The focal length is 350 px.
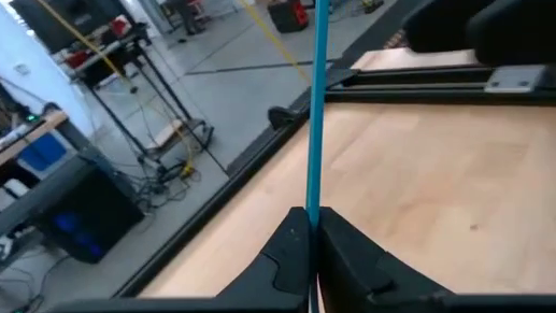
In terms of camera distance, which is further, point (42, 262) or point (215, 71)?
point (215, 71)

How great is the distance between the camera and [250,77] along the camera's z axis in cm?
378.6

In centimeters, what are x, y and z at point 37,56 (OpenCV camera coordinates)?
(-281.8, -116.9, 409.6)

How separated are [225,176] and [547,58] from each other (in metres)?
2.362

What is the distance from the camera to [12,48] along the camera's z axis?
3.947 meters

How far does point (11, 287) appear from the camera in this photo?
98.86 inches

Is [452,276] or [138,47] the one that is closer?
[452,276]

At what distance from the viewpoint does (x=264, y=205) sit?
499mm

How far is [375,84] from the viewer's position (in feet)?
2.027

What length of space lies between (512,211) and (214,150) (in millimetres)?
2587

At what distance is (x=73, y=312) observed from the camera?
36 millimetres

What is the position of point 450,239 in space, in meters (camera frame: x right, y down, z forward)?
(0.164, 0.079, 0.325)

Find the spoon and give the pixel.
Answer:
(314, 94)

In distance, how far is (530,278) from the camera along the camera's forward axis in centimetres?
26.7

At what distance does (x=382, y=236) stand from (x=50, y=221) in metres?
2.352

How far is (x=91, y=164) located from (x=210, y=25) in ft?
16.055

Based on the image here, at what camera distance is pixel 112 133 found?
3.559 m
